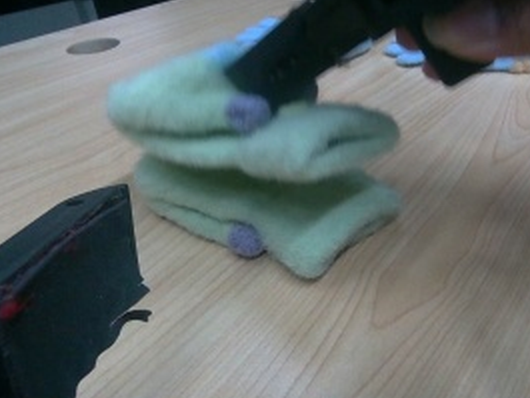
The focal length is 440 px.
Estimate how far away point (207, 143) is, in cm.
16.3
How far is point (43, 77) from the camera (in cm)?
36.3
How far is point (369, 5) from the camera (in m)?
0.113
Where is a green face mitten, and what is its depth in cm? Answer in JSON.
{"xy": [297, 221], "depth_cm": 17.4}
